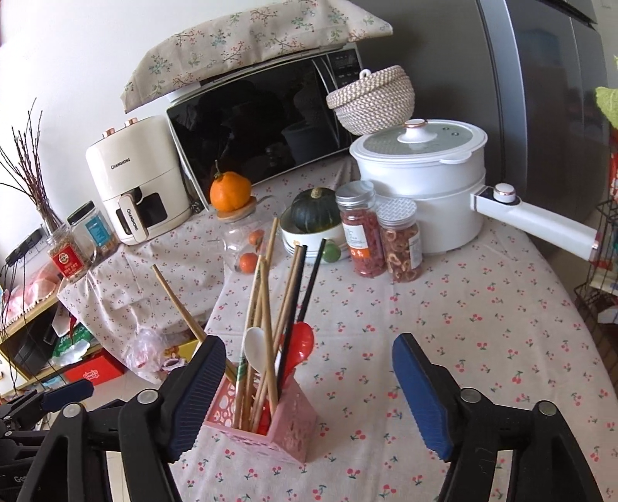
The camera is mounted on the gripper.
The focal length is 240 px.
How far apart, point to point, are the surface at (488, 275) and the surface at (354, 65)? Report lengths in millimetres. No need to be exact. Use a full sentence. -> The actual distance between the surface at (488, 275) and the surface at (354, 65) is close to 539 mm.
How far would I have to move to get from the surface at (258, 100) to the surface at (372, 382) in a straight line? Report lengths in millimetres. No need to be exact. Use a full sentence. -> The surface at (258, 100) and the surface at (372, 382) sit about 572 mm from each other.
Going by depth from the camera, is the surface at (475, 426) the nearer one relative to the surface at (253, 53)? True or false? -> True
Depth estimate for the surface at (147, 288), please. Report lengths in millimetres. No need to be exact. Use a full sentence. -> The distance from the camera to the surface at (147, 288) is 659 mm.
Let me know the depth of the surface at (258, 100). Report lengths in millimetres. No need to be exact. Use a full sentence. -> The range from the camera to the surface at (258, 100) is 539 mm.
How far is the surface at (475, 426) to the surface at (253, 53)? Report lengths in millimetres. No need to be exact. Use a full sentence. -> The distance from the surface at (475, 426) to the surface at (253, 53) is 643 mm.
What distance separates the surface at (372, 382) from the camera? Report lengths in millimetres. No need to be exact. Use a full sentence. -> The surface at (372, 382) appears at a camera distance of 316 mm.
